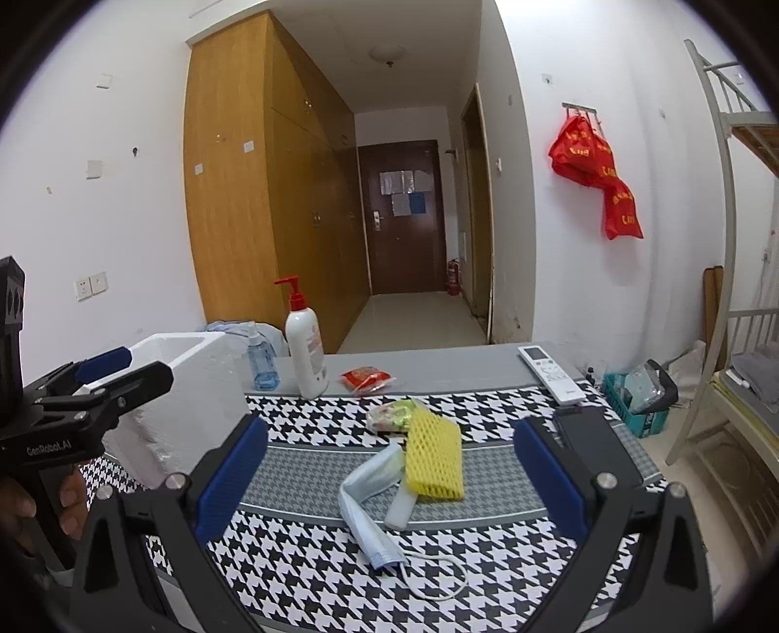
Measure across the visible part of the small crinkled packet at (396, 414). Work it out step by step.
Actual size ≈ 4.4 cm
Edge pixels: (393, 401), (400, 433)
Size in pixels = sqrt((400 - 393)^2 + (433 - 401)^2) = 33 px
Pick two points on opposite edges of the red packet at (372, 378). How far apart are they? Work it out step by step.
Actual size ≈ 7.8 cm
Edge pixels: (344, 385), (389, 374)
Size in pixels = sqrt((389 - 344)^2 + (385 - 374)^2) = 46 px
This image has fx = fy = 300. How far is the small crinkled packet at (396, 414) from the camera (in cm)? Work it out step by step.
Depth = focal length * actual size / size in pixels = 300 * 4.4 / 33 = 40.0 cm
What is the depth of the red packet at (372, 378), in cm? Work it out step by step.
Depth = focal length * actual size / size in pixels = 300 * 7.8 / 46 = 50.9 cm
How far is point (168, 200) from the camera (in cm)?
120.2
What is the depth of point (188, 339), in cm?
34.4
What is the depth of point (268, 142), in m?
1.249
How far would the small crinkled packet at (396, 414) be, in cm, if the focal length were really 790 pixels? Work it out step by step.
Depth = focal length * actual size / size in pixels = 790 * 4.4 / 33 = 105.3 cm
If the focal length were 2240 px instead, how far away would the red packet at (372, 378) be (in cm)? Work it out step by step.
Depth = focal length * actual size / size in pixels = 2240 * 7.8 / 46 = 379.8 cm
